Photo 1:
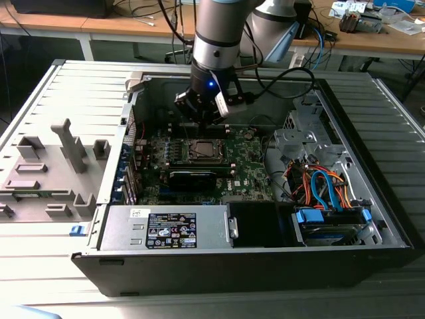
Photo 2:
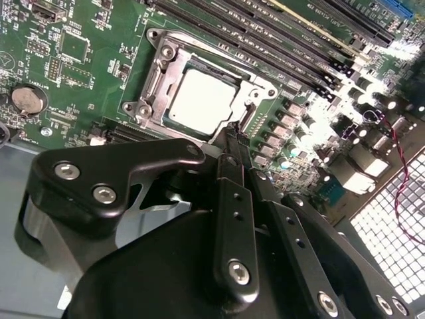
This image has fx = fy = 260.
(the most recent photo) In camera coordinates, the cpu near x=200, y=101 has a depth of 19.3 centimetres.
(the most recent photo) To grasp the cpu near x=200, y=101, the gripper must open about 4.2 centimetres.
